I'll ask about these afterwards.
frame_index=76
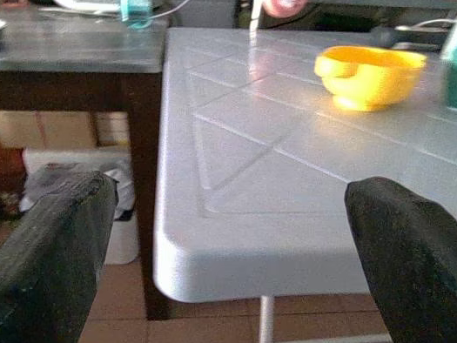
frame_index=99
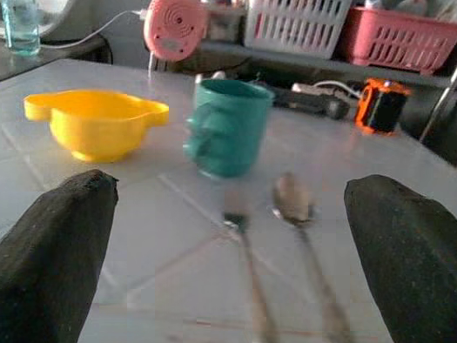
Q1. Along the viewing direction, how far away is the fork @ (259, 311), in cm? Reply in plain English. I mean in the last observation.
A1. I'd estimate 22.6cm.

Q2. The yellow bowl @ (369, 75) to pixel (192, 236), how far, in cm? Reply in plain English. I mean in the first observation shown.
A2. Best guess: 24.9cm.

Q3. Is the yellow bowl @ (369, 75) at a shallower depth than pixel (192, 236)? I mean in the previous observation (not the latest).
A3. No

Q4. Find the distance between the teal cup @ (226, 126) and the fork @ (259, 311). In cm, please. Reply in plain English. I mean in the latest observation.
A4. Estimated: 17.9cm.

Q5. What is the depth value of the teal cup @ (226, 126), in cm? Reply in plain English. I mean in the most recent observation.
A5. Around 34.4cm.

